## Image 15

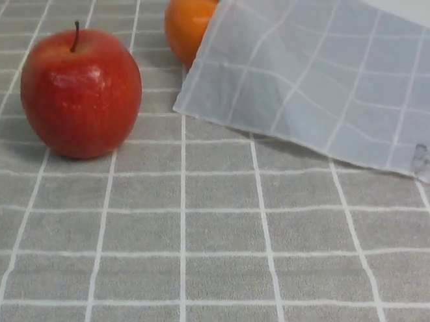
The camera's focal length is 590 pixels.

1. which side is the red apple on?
Left.
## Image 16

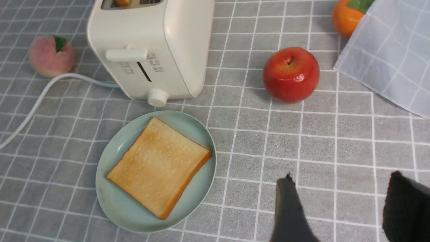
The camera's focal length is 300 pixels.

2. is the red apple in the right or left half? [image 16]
Right.
